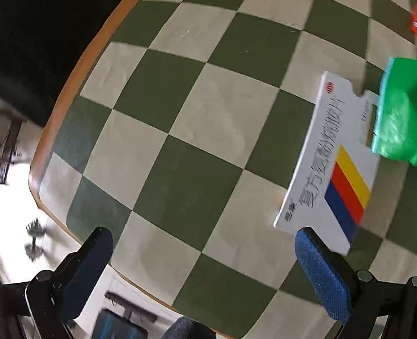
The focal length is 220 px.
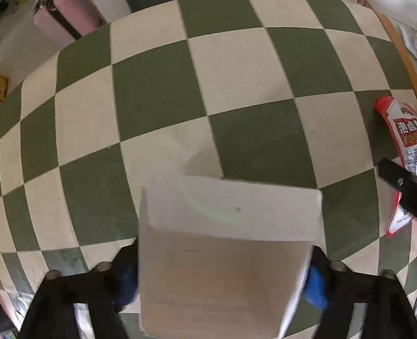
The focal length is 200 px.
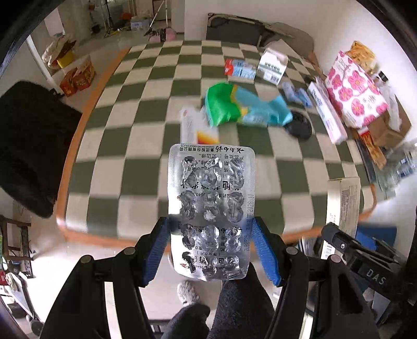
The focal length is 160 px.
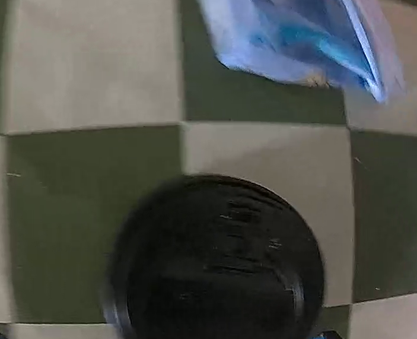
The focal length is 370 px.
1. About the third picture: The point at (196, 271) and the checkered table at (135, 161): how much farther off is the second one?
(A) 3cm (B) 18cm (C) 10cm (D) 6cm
B
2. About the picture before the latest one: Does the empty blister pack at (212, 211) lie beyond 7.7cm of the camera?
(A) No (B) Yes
B
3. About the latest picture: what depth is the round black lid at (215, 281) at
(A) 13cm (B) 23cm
A
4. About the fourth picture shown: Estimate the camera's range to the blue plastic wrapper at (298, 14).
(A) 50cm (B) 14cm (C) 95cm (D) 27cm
B
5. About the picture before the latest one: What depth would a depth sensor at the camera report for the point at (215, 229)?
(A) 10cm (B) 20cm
A
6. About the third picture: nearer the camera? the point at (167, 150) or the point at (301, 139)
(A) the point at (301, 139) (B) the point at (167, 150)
B
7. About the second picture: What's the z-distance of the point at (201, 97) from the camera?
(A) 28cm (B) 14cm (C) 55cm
B
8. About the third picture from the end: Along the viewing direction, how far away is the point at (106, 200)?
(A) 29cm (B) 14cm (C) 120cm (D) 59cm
B
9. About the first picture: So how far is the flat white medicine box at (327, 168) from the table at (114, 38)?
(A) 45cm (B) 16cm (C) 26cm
C
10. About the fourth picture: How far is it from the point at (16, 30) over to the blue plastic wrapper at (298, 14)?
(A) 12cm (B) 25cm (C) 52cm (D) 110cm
A
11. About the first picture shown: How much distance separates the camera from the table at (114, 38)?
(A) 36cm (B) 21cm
B
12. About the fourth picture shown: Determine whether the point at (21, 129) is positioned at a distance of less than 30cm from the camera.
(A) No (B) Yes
B
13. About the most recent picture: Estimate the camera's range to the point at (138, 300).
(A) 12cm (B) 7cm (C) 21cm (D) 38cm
A
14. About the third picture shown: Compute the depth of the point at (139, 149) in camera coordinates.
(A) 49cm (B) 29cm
B
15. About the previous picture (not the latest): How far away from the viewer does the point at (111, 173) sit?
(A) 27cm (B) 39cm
A
